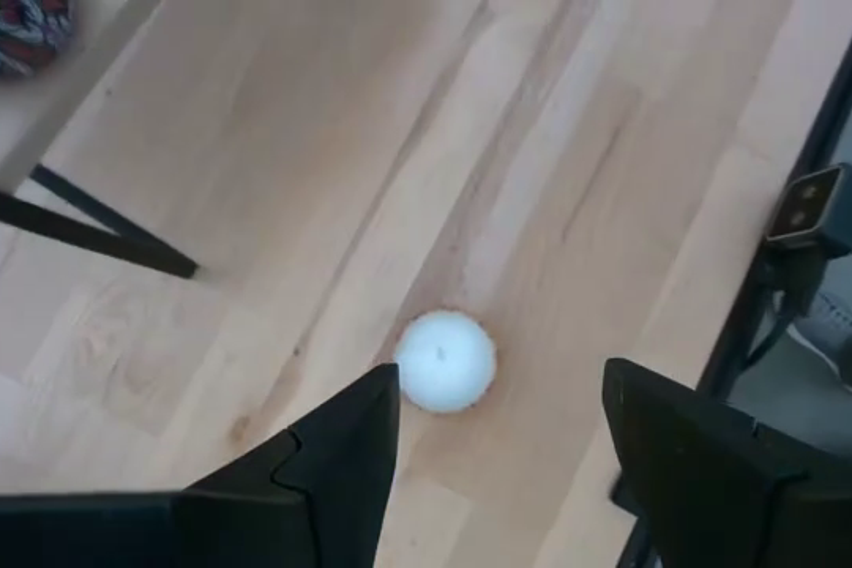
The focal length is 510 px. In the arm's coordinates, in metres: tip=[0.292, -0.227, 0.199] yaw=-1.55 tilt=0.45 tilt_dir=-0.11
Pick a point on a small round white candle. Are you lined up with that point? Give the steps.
Small round white candle: pixel (447, 362)
Where the gripper would land: (450, 354)
Error right in the picture ≈ -0.002 m
Error up in the picture ≈ -0.004 m
Picture right, in the arm's axes = (cos(yaw), sin(yaw)) = (cos(-1.55), sin(-1.55)) = (0.021, -1.000)
Picture up, in the arm's axes = (-sin(yaw), cos(yaw)) = (1.000, 0.021)
Move = error right × picture right + error up × picture up = -0.002 × (0.021, -1.000) + (-0.004) × (1.000, 0.021) = (-0.004, 0.002) m
Goal = tip + move = (0.292, -0.227) + (-0.004, 0.002) = (0.288, -0.225) m
Distance to move = √((-0.004)² + 0.002²) = 0.004 m
Lined up (within 0.02 m)? 0.004 < 0.02, so yes
